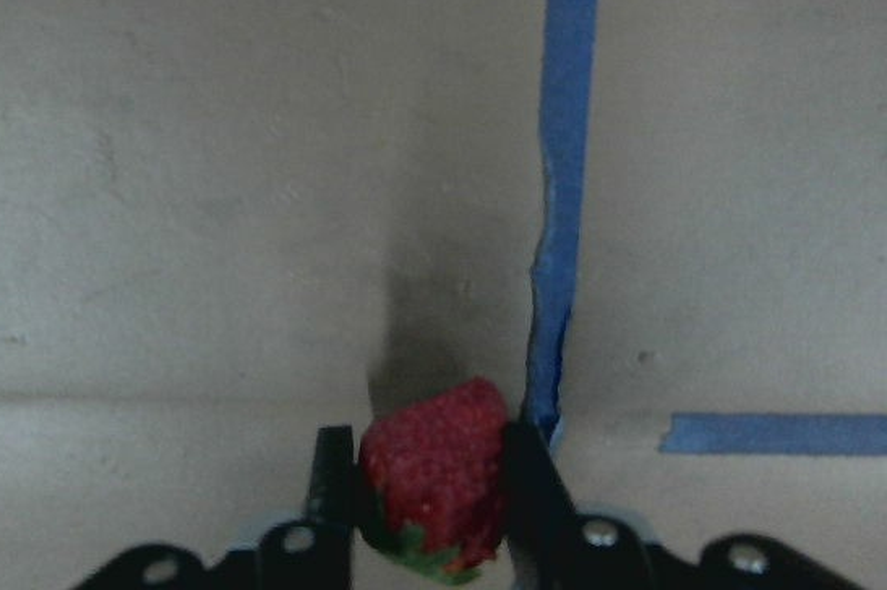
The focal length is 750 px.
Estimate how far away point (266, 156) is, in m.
0.155
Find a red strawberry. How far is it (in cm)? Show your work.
Position in the image: (430, 456)
Edge pixels: (366, 478), (499, 481)
Apparent span = sqrt((499 - 366)**2 + (481 - 478)**2) = 133 px
Actual span ~ 2.4 cm
Depth = focal length * actual span / apparent span = 750 * 2.4 / 133 = 13.5 cm
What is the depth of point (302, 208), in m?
0.157
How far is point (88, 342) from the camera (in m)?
0.163
